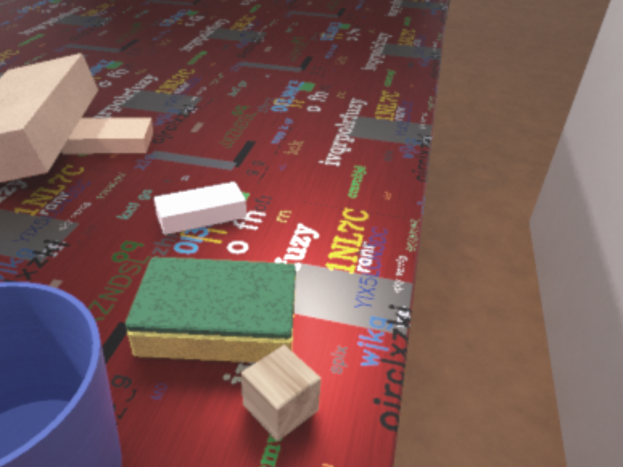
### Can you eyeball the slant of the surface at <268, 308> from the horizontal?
0°

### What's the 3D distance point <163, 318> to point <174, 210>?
120 mm

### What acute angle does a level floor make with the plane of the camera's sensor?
53°

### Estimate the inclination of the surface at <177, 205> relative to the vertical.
88°

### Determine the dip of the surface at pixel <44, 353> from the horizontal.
86°

